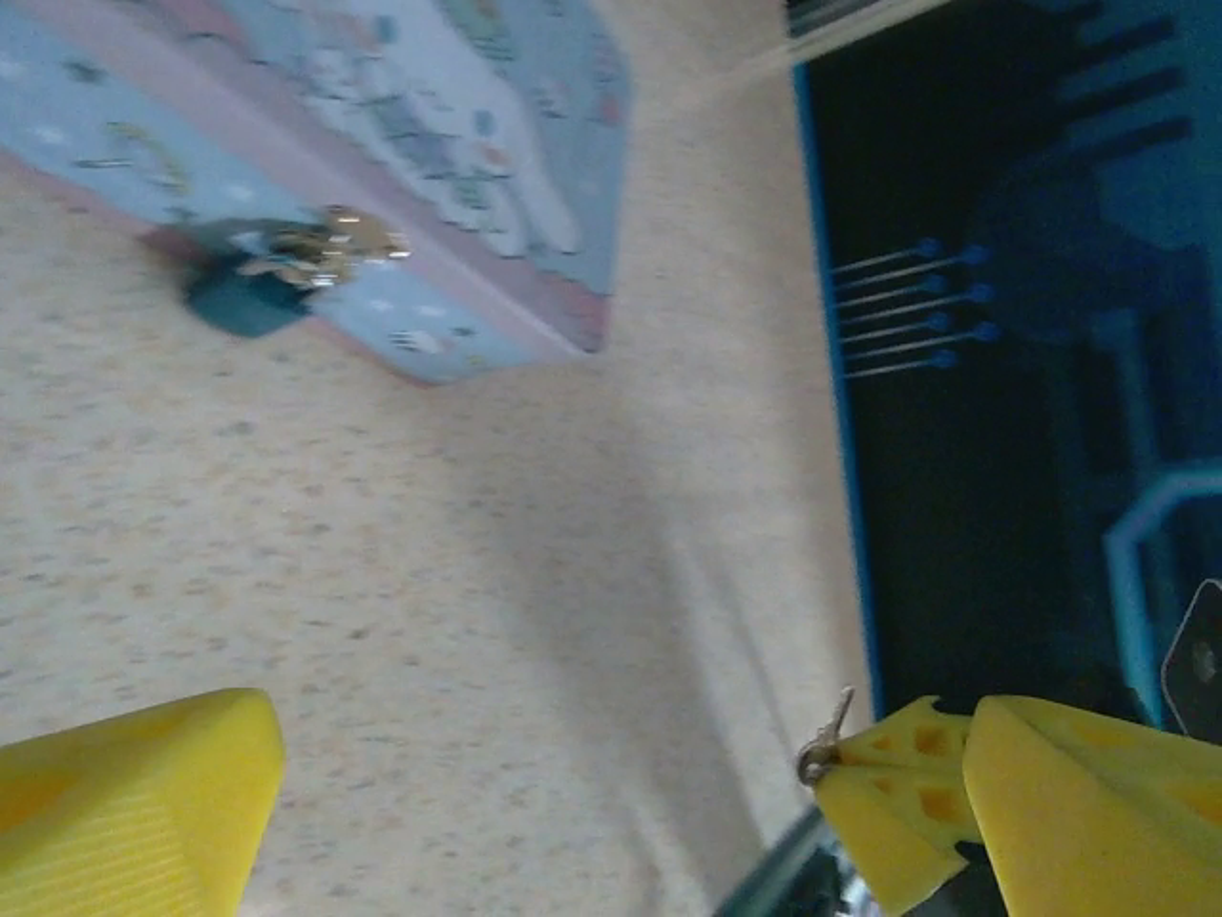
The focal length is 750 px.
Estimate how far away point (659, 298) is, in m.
0.438
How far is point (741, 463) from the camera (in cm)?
50.5
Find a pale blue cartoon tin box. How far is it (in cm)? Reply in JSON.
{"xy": [205, 123], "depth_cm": 15.1}
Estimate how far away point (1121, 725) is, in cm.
8.0
